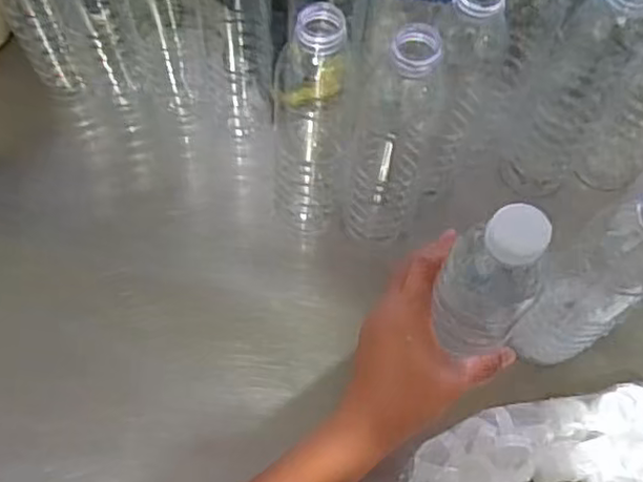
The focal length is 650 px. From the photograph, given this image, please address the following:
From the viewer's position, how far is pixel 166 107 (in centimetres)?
64.8

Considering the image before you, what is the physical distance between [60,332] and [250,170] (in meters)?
0.26

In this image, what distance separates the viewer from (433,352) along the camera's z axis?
0.40m

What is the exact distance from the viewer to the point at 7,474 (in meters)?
0.50

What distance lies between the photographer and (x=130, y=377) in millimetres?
507

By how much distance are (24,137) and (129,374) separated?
323 millimetres

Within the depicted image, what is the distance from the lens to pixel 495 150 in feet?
2.09

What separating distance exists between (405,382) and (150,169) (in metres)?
0.45

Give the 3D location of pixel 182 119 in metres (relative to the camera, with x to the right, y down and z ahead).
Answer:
(-0.140, -0.115, 0.658)

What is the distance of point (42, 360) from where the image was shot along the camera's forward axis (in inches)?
20.94

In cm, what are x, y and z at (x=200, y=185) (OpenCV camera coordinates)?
(-13.6, -5.6, 72.1)

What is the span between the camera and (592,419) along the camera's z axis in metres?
0.50

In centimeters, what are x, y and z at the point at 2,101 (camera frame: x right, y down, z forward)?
(-33.3, -14.1, 67.8)

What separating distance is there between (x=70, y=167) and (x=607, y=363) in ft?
1.79

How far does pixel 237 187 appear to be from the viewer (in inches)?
27.22

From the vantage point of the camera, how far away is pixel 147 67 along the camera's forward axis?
614 millimetres

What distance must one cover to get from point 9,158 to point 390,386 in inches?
19.65

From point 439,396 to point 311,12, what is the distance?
0.830 ft
